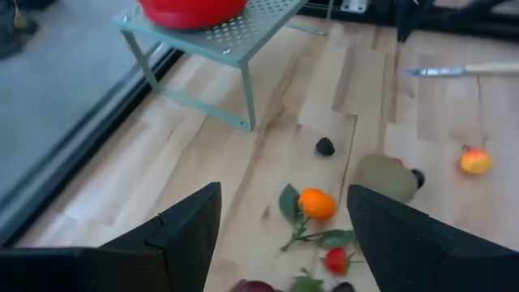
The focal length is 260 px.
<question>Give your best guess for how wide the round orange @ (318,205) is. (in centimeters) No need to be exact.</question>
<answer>4 cm</answer>
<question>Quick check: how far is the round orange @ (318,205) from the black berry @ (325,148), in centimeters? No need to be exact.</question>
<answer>10 cm</answer>
